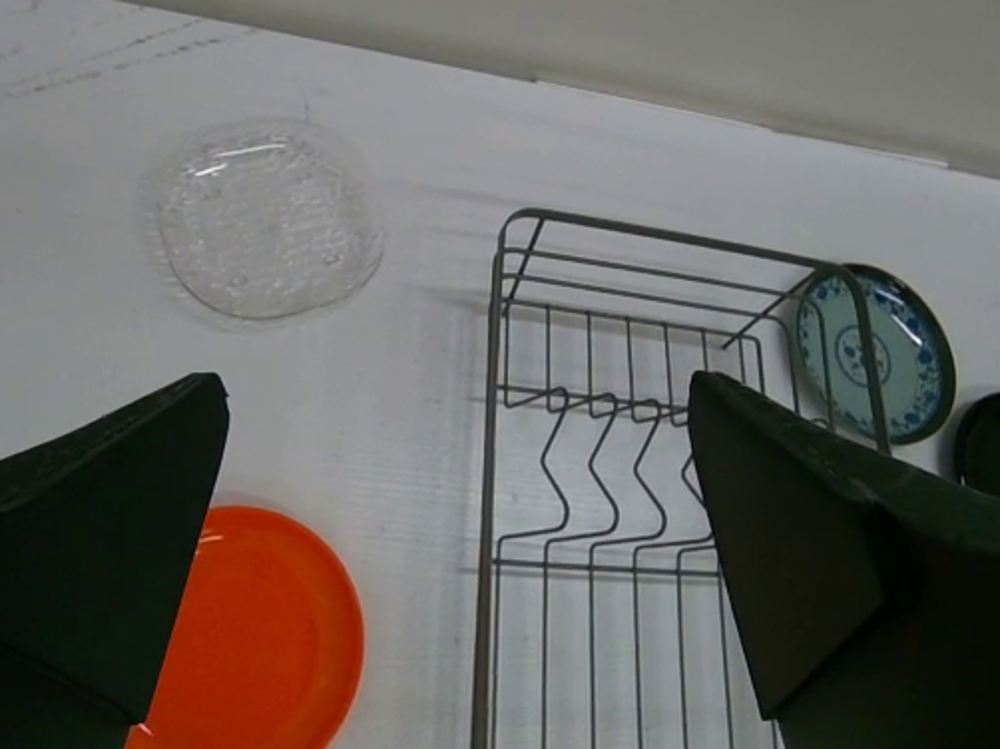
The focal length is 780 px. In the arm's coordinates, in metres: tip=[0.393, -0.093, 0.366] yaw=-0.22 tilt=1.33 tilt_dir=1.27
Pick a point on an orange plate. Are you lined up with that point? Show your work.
Orange plate: pixel (261, 672)
Going straight down, the gripper lands at: (304, 572)
Error right in the picture ≈ -0.018 m
Error up in the picture ≈ -0.053 m
Picture right, in the arm's axes = (cos(yaw), sin(yaw)) = (cos(-0.22), sin(-0.22)) = (0.976, -0.218)
Picture up, in the arm's axes = (-sin(yaw), cos(yaw)) = (0.218, 0.976)
Move = error right × picture right + error up × picture up = -0.018 × (0.976, -0.218) + (-0.053) × (0.218, 0.976) = (-0.029, -0.048) m
Goal = tip + move = (0.393, -0.093) + (-0.029, -0.048) = (0.364, -0.141) m
Length of the move = √((-0.029)² + (-0.048)²) = 0.056 m
Lined up (within 0.02 m)? 0.056 ≥ 0.02, so no
